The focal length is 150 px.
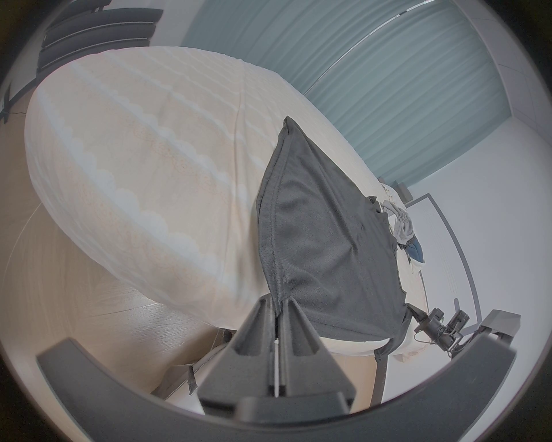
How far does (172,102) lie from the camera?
136 mm

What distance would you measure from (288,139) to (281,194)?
0.149 m

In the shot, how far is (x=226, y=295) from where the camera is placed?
0.112 metres

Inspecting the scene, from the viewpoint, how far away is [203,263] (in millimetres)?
104

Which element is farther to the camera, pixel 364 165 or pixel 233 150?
pixel 364 165

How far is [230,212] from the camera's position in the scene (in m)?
0.133

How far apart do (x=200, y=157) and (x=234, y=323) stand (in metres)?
0.170

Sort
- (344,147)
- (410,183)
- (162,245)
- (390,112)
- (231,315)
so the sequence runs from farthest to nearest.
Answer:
(410,183)
(390,112)
(344,147)
(231,315)
(162,245)

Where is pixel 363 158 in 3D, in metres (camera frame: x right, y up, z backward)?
(1.021, 0.727, -1.497)

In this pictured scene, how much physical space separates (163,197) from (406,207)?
6.707 ft

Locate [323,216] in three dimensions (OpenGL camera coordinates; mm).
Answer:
(74, 7, -226)

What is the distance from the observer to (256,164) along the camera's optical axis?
187mm

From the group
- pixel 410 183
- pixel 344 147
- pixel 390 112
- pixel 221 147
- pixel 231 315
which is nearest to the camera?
pixel 231 315

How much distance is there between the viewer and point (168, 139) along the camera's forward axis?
116 millimetres

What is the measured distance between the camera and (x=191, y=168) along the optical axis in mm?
123

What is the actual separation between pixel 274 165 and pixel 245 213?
9.7 cm

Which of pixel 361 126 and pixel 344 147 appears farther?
pixel 361 126

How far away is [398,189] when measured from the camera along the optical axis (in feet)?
4.842

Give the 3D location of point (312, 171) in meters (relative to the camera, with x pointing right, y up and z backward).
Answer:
(0.069, 0.092, -0.263)

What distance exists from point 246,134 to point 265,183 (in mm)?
94

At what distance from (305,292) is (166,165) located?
0.589ft

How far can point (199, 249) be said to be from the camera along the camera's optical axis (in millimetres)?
105

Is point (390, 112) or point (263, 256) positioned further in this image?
point (390, 112)
